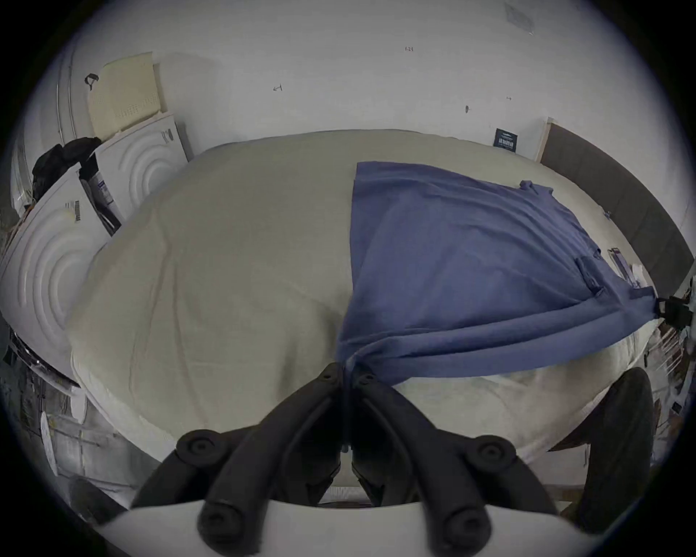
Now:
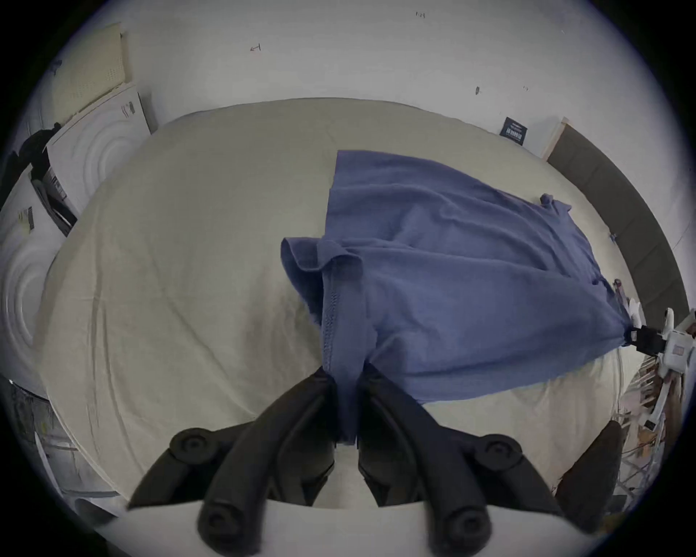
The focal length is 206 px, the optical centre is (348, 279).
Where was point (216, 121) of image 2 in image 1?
[252, 149]
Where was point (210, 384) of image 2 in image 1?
[279, 285]
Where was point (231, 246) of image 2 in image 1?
[293, 214]
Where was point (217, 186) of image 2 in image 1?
[273, 186]
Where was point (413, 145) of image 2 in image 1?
[413, 158]
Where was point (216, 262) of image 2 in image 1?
[284, 222]
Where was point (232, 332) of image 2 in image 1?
[299, 254]
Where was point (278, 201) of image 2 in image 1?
[322, 191]
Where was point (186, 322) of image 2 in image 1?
[261, 254]
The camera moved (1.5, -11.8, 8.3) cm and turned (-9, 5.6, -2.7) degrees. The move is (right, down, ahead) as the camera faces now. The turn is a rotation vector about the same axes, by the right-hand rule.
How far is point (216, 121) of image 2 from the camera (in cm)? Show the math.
Same point in image 1: (252, 149)
Lens distortion: too large to triangulate
Estimated depth ~ 44.1 cm
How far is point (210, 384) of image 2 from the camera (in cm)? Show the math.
Same point in image 1: (279, 285)
Lens distortion: too large to triangulate
Estimated depth ~ 12.9 cm
